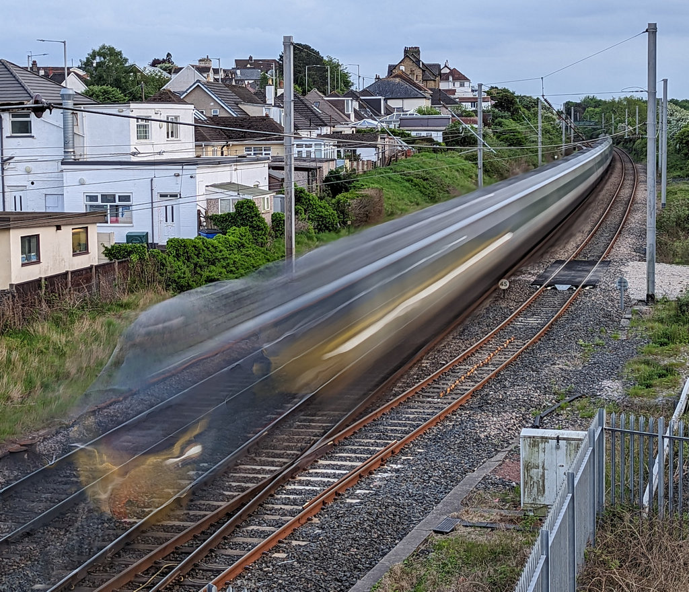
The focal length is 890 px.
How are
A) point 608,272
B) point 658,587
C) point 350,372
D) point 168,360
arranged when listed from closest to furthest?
1. point 658,587
2. point 168,360
3. point 350,372
4. point 608,272

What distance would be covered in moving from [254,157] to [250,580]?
30.6 meters

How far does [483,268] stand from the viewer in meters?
21.5

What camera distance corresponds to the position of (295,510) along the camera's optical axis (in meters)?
9.69

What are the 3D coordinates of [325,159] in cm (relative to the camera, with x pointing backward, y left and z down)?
(-4578, 95, -702)

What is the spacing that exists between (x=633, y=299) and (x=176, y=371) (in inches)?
579

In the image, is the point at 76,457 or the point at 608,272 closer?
the point at 76,457

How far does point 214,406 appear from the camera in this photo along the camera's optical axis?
10461 millimetres

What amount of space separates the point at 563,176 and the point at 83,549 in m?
26.1

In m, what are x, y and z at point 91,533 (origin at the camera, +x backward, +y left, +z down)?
(-9.06, 2.58, 2.43)

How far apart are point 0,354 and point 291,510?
8163mm

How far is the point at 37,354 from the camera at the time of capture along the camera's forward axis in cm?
1638

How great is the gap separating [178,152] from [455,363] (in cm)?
2710

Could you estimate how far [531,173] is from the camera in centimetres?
3250

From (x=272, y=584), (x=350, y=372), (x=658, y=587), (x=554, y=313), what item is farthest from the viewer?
(x=554, y=313)

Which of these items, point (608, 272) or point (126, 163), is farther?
point (126, 163)

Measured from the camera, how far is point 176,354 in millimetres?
10523

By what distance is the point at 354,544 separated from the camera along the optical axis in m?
8.72

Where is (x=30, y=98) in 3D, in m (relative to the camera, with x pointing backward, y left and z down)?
(-34.69, 12.26, -7.71)

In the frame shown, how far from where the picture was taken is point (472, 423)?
12.8 m

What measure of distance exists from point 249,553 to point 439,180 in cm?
3878

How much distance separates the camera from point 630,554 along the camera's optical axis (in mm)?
7230

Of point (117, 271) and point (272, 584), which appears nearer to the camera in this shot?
point (272, 584)
